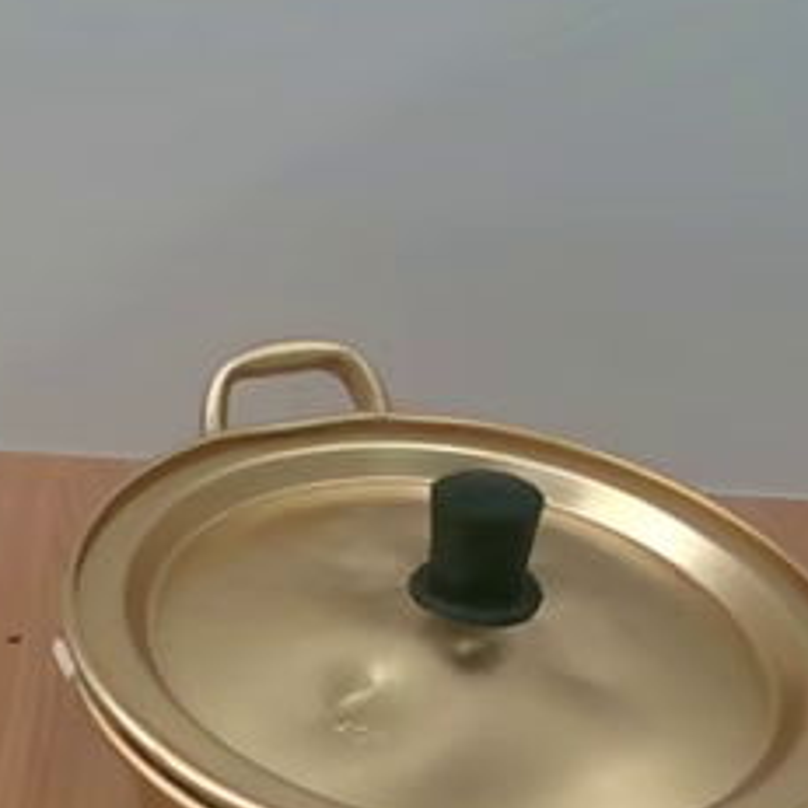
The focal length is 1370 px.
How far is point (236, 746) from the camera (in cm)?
25.4
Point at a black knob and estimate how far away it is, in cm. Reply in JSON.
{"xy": [473, 582], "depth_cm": 28.2}
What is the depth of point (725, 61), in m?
0.437
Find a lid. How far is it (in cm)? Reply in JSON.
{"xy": [320, 634], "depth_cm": 28.1}
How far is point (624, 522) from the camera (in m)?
0.343
